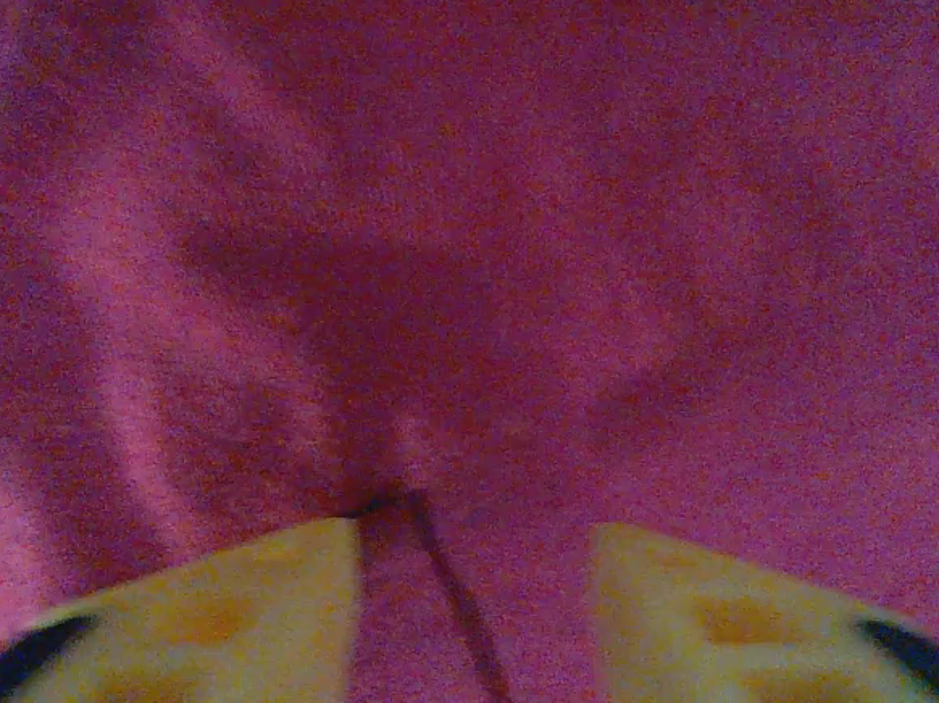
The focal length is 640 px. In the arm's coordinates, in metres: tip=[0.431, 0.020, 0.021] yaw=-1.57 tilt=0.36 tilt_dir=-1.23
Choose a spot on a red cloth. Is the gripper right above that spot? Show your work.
Red cloth: pixel (565, 231)
Where the gripper would land: (454, 518)
Gap right in the image: about 0.016 m
Gap up in the image: about 0.045 m
Image right, in the arm's axes = (cos(yaw), sin(yaw)) = (cos(-1.57), sin(-1.57)) = (0.001, -1.000)
Image up, in the arm's axes = (-sin(yaw), cos(yaw)) = (1.000, 0.001)
Move = gap right * image right + gap up * image up = 0.016 * (0.001, -1.000) + 0.045 * (1.000, 0.001) = (0.045, -0.016) m
Goal = tip + move = (0.431, 0.020) + (0.045, -0.016) = (0.476, 0.004) m
Distance to move = sqrt(0.045^2 + (-0.016)^2) = 0.048 m
Lined up (within 0.02 m)? 0.048 >= 0.02, so no
